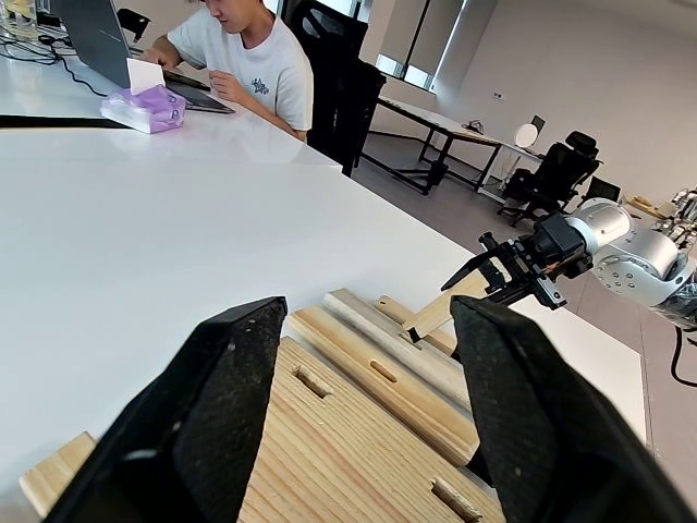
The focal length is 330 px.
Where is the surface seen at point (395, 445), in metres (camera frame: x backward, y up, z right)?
(-0.247, -0.121, 0.027)

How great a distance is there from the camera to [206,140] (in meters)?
0.687

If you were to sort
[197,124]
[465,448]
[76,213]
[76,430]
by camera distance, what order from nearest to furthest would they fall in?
[76,430], [465,448], [76,213], [197,124]

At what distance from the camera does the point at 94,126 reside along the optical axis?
0.557 metres

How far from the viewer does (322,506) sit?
0.652 ft

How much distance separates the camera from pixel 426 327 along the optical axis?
0.350 meters

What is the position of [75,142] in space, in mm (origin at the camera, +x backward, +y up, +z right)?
(-496, 212, -428)

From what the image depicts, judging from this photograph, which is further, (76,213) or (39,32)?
(39,32)

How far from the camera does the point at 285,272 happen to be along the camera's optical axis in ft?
1.354

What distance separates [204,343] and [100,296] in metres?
0.296

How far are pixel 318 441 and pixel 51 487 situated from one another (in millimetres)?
142

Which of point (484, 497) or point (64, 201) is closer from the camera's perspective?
point (484, 497)

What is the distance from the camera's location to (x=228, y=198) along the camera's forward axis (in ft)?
1.692

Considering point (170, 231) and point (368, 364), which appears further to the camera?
point (170, 231)

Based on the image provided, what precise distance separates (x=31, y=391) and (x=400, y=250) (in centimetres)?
48.1

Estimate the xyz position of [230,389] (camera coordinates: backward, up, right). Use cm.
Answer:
(-6.6, -2.1, -2.6)

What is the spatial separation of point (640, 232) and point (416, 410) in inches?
11.69

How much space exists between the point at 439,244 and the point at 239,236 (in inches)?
15.11

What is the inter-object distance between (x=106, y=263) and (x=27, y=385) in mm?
143

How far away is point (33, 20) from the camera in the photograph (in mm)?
794

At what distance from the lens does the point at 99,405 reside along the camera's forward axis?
0.219m

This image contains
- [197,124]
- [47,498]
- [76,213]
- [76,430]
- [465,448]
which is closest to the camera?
[47,498]

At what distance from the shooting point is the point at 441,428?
0.281 meters
